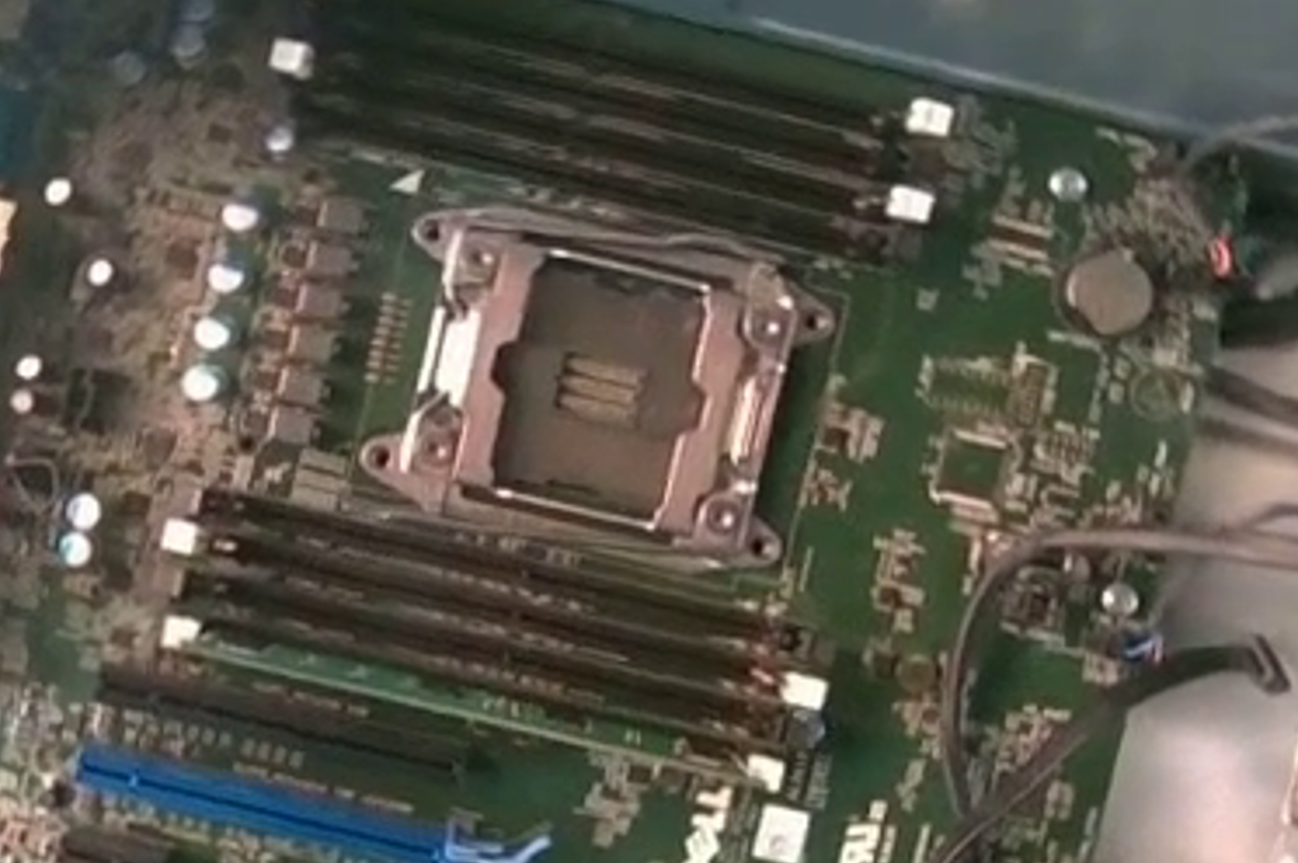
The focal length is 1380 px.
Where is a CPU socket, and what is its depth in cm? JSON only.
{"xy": [607, 370], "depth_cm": 33.1}
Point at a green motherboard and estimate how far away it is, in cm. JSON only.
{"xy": [652, 722], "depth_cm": 32.8}
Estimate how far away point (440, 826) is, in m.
0.33
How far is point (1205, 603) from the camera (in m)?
0.34
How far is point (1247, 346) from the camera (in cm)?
34.2
